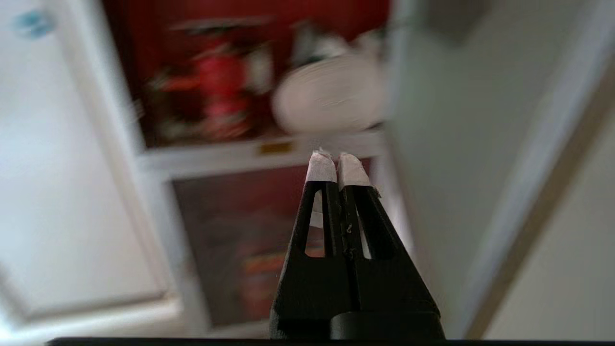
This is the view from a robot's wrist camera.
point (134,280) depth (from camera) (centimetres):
119.6
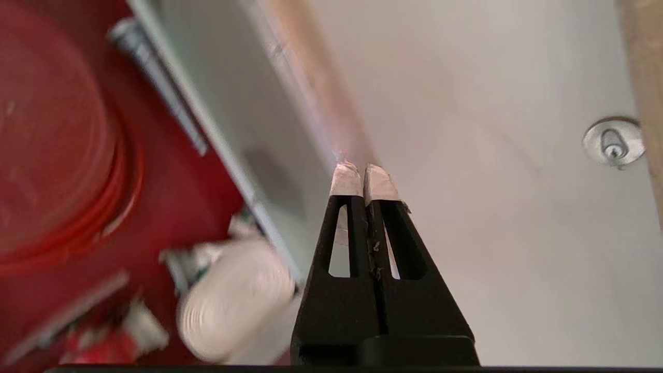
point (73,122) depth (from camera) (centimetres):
55.2
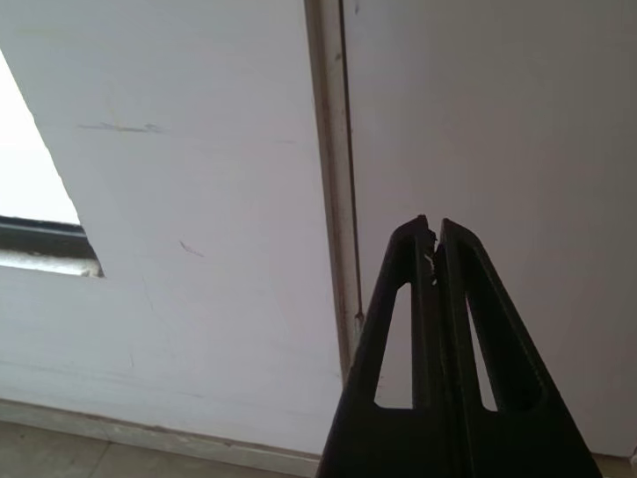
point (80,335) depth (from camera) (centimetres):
111.5
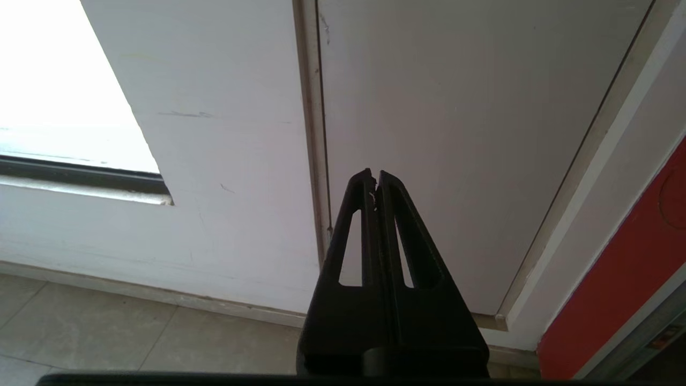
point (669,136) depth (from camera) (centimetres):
56.7
